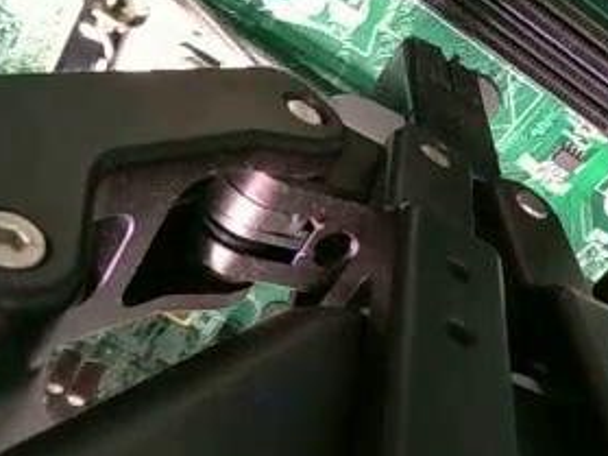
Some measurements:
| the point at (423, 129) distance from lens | 13.4 cm |
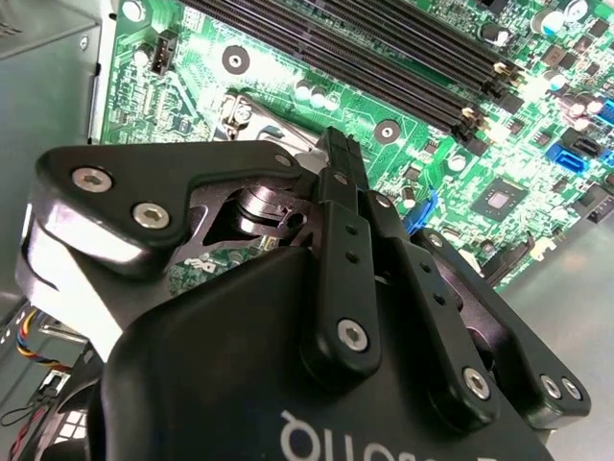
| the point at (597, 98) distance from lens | 16.0 cm |
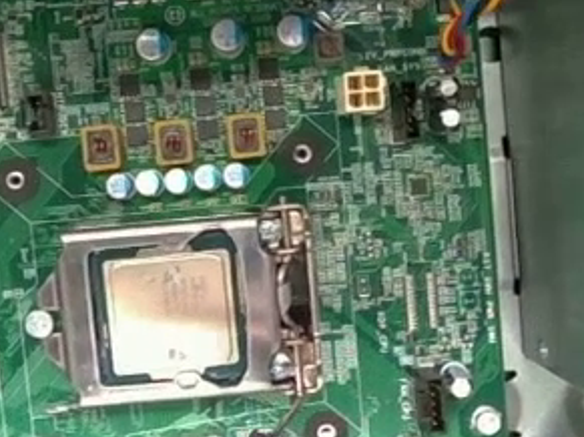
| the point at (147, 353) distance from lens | 20.4 cm |
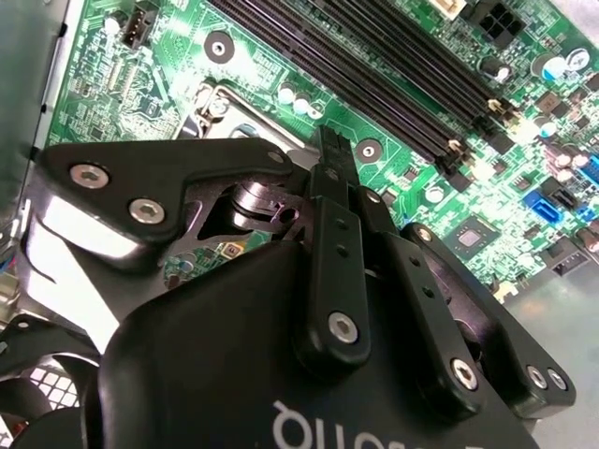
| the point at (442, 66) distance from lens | 13.9 cm |
